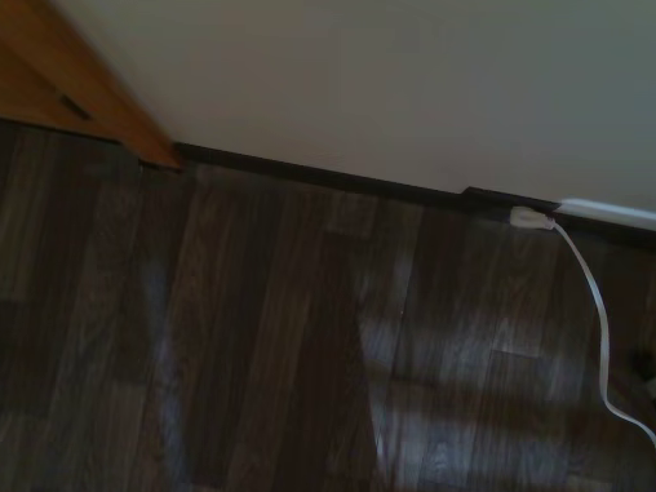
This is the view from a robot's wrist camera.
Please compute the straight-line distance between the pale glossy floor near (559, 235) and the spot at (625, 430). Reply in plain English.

No pale glossy floor in view, so I can't say.

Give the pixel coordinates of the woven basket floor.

I can't find the woven basket floor in this picture.

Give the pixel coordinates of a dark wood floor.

(215, 373)

